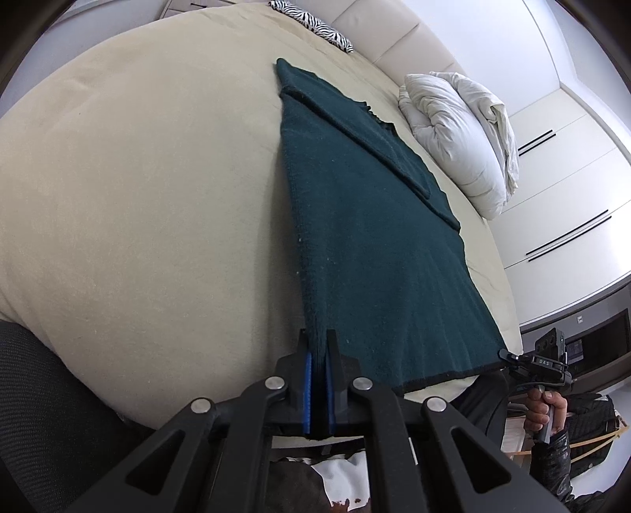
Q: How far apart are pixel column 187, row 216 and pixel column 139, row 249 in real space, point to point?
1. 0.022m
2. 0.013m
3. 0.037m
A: 3
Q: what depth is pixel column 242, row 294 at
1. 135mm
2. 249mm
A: 1
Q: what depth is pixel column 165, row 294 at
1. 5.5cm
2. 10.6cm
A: 2
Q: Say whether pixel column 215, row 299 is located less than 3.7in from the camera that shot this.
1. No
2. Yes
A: 1
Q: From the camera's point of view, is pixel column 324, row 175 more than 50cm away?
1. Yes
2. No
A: 2
